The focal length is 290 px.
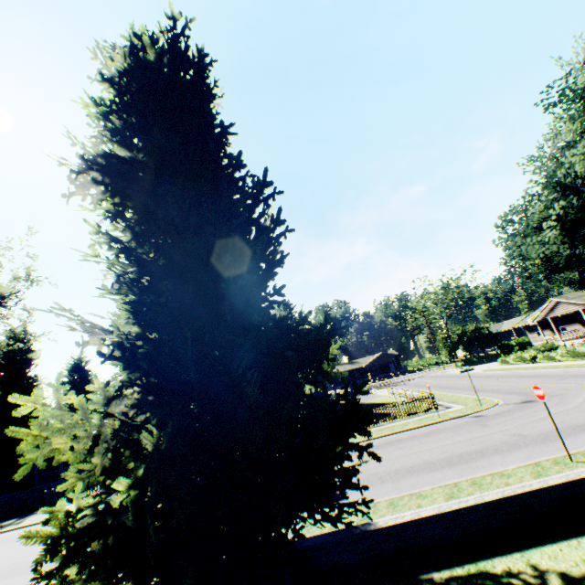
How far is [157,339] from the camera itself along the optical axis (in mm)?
6258

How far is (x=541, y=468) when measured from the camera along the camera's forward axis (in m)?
9.03

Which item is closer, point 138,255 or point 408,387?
point 138,255

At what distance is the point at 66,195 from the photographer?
7828mm

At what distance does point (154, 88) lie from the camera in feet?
22.5

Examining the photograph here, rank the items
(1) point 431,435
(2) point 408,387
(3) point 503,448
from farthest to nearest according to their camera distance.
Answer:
1. (2) point 408,387
2. (1) point 431,435
3. (3) point 503,448

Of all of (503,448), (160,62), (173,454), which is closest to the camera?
(173,454)

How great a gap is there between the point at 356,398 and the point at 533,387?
723 centimetres

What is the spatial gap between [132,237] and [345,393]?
589cm

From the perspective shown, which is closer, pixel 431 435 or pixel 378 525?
pixel 378 525

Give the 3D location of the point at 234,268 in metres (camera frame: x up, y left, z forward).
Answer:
(0.49, 1.17, 5.88)

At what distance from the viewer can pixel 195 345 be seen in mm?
6352

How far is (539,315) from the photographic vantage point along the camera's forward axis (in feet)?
134

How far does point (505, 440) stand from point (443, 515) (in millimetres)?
7939

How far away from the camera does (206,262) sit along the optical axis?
583cm

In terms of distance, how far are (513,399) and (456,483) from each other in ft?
42.7

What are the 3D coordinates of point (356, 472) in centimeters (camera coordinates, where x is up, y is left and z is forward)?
(-421, -149, 686)

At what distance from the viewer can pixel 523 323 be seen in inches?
1970

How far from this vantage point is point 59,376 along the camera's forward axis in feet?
15.4

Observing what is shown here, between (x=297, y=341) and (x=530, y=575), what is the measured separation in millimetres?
6080

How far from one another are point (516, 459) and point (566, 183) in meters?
22.9

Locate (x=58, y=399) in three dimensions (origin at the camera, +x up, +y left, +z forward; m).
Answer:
(-1.75, 3.81, 4.77)

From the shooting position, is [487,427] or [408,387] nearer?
[487,427]
